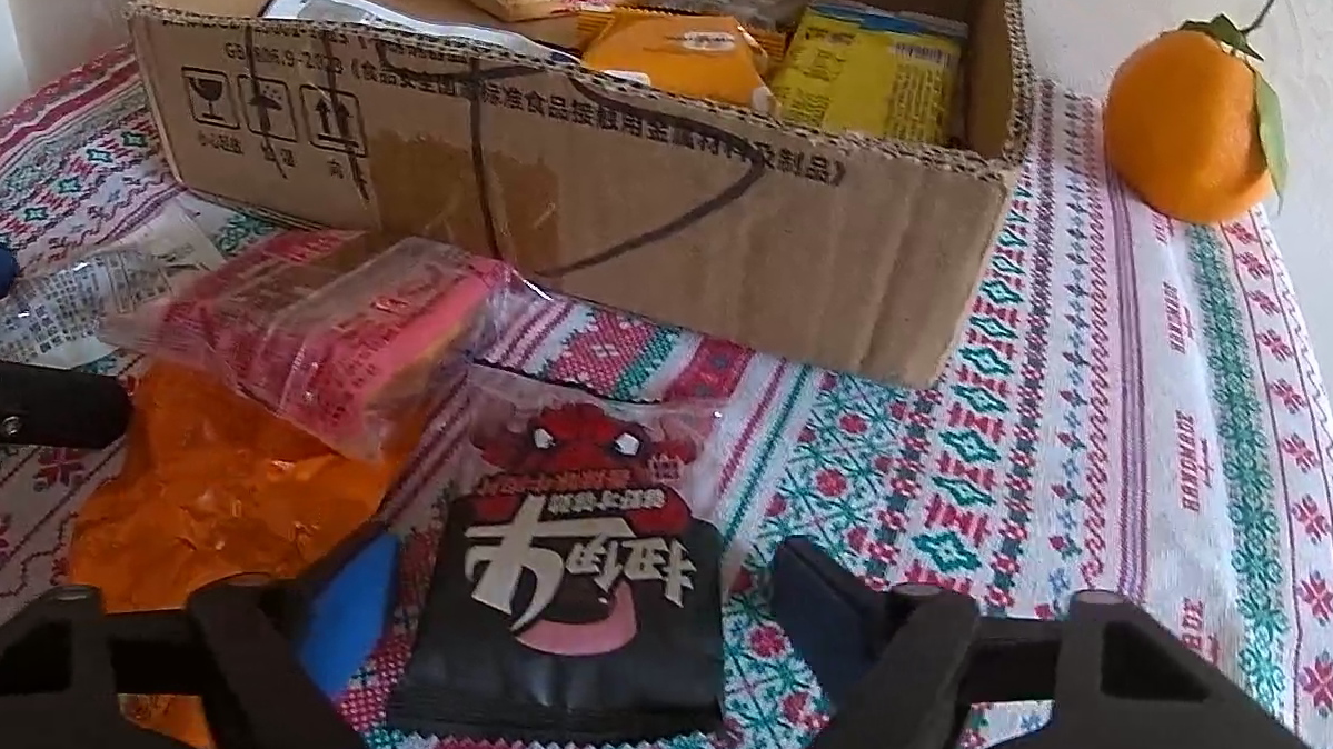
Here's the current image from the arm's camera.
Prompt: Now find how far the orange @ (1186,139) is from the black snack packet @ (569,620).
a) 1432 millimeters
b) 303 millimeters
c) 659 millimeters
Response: b

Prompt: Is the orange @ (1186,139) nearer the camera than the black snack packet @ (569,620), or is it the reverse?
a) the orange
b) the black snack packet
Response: b

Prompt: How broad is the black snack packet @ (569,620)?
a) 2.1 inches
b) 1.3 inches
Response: a

